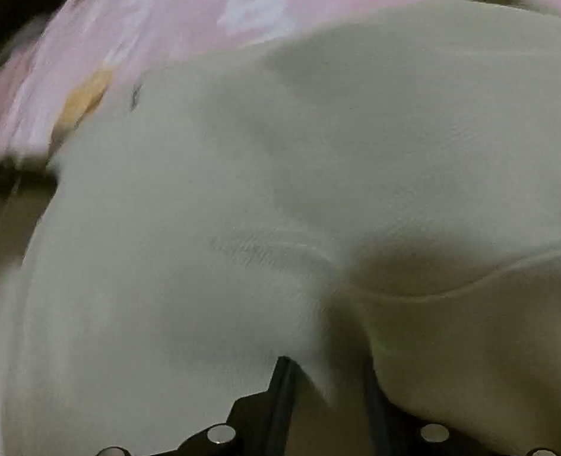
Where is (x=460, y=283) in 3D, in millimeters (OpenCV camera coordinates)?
(45, 13, 84)

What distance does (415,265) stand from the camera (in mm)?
91

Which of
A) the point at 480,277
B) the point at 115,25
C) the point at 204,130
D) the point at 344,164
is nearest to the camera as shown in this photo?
the point at 480,277

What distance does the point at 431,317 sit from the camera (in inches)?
3.42

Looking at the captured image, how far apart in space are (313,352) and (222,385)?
0.124ft

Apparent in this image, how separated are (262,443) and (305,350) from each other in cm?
3.7

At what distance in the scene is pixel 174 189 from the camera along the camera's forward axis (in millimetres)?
158

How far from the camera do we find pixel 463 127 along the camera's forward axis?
102 mm

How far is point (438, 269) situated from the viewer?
0.289 feet

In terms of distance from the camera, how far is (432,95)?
0.362 ft

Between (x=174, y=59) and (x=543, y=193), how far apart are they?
0.790 ft

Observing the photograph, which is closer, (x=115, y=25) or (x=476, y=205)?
(x=476, y=205)

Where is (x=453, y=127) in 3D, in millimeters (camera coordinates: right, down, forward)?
(52, -33, 103)

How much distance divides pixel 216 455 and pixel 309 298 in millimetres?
54

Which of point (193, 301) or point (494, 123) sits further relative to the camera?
point (193, 301)

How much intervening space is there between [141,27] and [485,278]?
0.348 metres

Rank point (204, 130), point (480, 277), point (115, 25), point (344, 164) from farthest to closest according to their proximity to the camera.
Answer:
1. point (115, 25)
2. point (204, 130)
3. point (344, 164)
4. point (480, 277)

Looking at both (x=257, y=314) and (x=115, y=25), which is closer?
(x=257, y=314)

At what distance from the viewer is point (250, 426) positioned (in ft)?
0.271

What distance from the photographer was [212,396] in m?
0.121

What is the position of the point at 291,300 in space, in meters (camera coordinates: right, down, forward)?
(0.003, 0.022, 0.112)

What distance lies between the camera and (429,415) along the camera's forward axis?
0.079m
